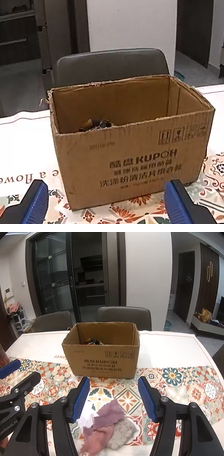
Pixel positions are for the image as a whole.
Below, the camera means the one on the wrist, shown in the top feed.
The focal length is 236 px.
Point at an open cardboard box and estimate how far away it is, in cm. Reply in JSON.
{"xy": [132, 143], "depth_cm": 30.6}
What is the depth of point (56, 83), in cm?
69.9
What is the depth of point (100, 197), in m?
0.352
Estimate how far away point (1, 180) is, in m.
0.420
